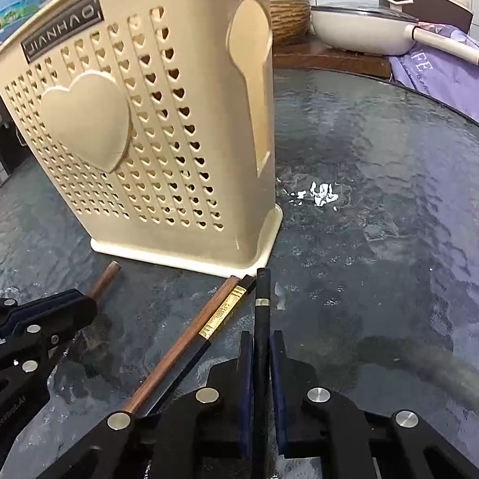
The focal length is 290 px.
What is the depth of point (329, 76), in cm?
40.0
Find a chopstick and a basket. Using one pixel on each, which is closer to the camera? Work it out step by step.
Chopstick: pixel (190, 346), depth ≈ 13.1 cm
Basket: pixel (286, 19), depth ≈ 53.2 cm
Depths: 13.1 < 53.2
Answer: chopstick
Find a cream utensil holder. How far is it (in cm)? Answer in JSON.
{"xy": [136, 87], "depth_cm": 7.8}
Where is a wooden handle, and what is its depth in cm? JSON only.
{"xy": [146, 388], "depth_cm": 11.7}
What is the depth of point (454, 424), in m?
0.095
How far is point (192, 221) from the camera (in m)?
0.133
